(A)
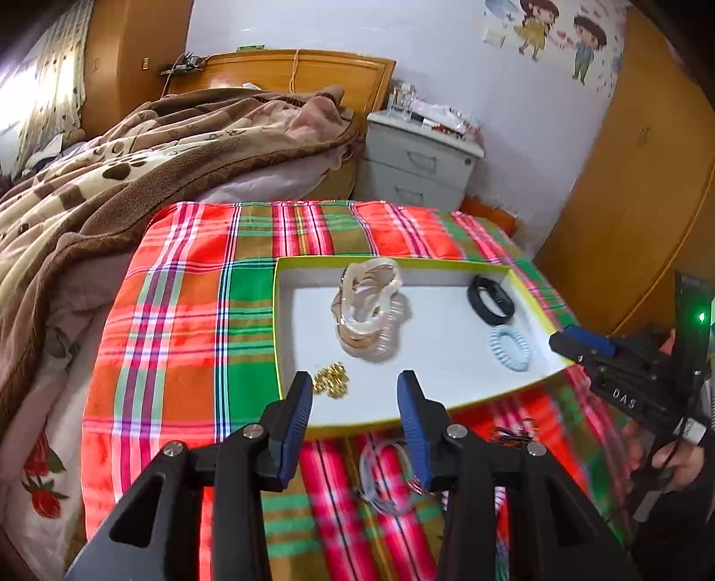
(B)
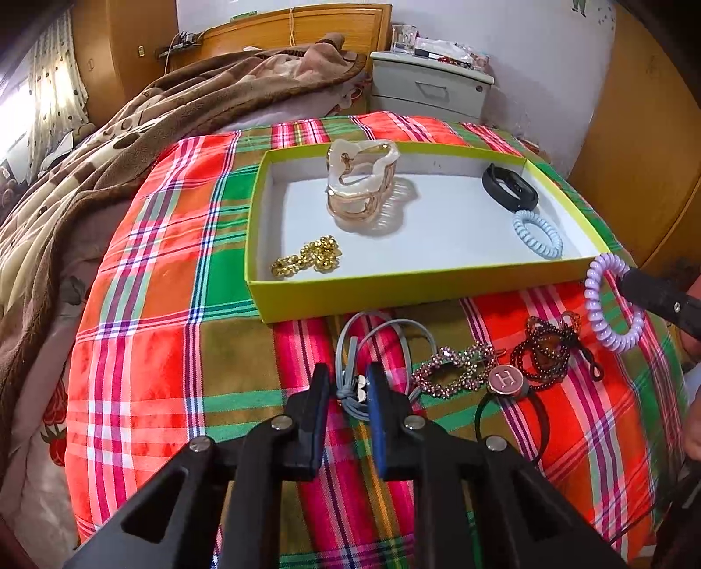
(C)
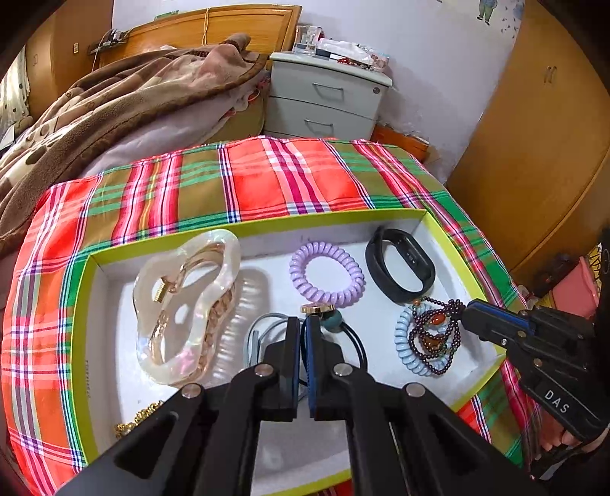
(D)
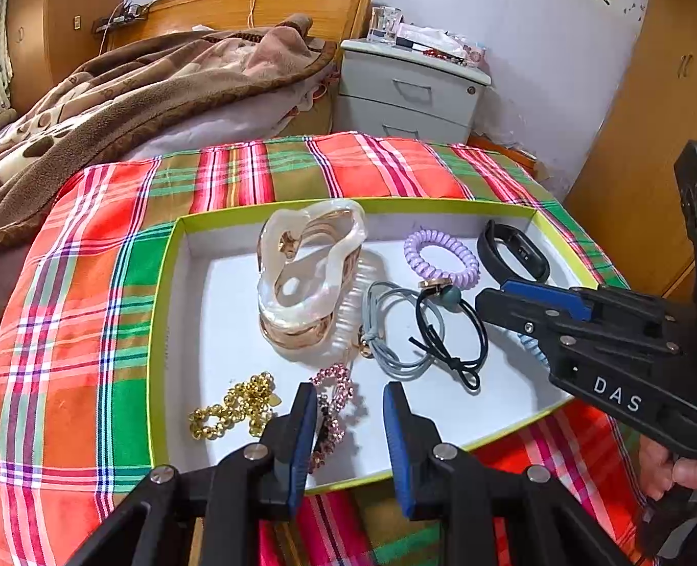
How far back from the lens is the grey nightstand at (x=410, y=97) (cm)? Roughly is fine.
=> about 73 centimetres
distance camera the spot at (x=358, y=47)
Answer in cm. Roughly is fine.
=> about 65 centimetres
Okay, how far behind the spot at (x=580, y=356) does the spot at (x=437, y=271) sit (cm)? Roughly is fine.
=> about 11 centimetres
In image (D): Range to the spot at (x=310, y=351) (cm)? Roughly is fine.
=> about 15 centimetres
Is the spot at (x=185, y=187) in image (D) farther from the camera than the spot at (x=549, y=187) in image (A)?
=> no
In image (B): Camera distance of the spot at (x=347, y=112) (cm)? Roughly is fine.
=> about 70 centimetres
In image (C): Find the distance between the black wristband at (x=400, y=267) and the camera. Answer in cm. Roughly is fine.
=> about 19 centimetres
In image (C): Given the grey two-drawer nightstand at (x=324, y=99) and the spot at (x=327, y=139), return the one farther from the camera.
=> the grey two-drawer nightstand at (x=324, y=99)
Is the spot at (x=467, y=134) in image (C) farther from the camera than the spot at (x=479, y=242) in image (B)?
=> yes
